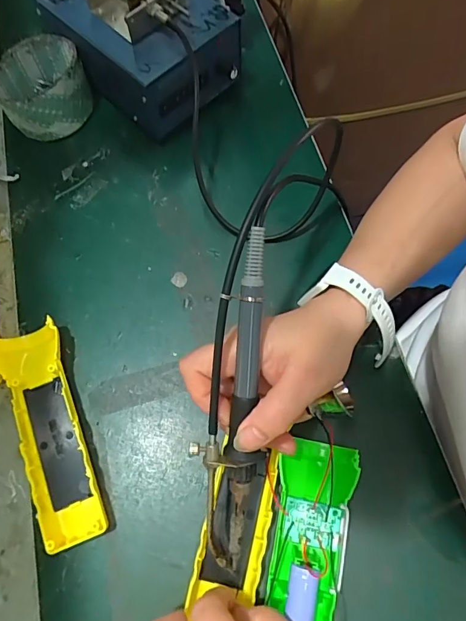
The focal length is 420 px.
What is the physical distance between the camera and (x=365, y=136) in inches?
28.61

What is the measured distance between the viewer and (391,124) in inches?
28.53

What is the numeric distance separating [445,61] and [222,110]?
479mm

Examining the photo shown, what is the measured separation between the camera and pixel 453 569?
0.28 meters

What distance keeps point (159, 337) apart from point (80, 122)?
0.24 metres

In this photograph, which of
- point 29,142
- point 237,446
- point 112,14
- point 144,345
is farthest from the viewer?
point 29,142

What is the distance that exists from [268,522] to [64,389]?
17.5cm

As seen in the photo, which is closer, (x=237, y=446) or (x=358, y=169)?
(x=237, y=446)

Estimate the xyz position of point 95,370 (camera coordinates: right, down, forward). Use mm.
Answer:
(-112, 49, 339)

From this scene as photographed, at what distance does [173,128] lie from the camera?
0.41m

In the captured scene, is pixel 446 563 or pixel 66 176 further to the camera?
pixel 66 176

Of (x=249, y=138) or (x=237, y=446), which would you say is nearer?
(x=237, y=446)

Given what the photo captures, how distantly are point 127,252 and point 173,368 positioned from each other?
116 mm

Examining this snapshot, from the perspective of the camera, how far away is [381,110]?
69.8 cm

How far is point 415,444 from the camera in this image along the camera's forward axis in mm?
309

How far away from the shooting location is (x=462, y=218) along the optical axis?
1.132 ft

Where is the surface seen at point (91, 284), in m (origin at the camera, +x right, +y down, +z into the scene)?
(-0.125, -0.023, 0.368)

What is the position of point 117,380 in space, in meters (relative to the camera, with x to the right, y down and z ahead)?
(-0.093, 0.056, 0.335)

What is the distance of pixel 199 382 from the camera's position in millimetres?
249

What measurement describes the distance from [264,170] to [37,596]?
1.295 ft

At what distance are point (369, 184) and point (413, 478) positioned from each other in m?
0.66

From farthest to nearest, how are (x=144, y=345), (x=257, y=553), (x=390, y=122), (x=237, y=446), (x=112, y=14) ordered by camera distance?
(x=390, y=122) → (x=112, y=14) → (x=144, y=345) → (x=257, y=553) → (x=237, y=446)

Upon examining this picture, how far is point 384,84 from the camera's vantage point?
731mm
